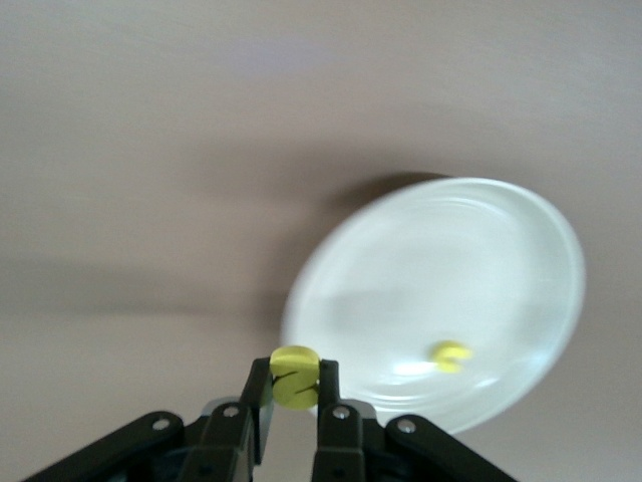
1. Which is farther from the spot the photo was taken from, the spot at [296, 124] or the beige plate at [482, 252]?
beige plate at [482, 252]
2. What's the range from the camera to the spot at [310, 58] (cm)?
20.1
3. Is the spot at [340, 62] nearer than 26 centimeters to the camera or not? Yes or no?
yes
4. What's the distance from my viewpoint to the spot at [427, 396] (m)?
0.296
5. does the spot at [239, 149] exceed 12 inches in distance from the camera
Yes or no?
no
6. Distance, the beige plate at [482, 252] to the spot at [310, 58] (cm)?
16.0
